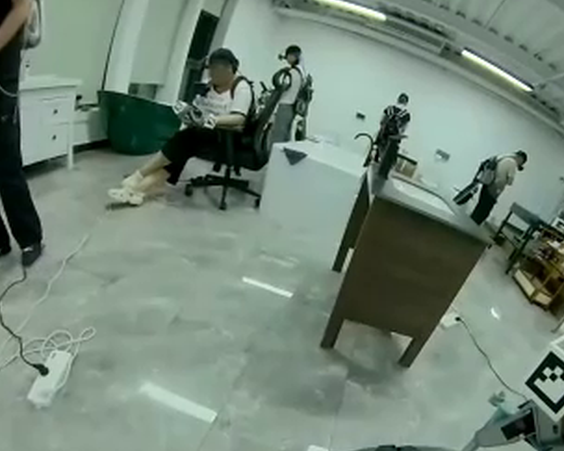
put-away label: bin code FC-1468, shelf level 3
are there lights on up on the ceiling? yes, there are lit strip lights on the ceiling.
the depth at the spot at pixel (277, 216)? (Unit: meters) 2.4m
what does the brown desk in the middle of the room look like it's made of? wood, by the look of it
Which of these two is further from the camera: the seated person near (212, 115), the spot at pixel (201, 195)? the spot at pixel (201, 195)
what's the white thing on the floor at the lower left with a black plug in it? it's a power strip.
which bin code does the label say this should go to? bin code FC-1468
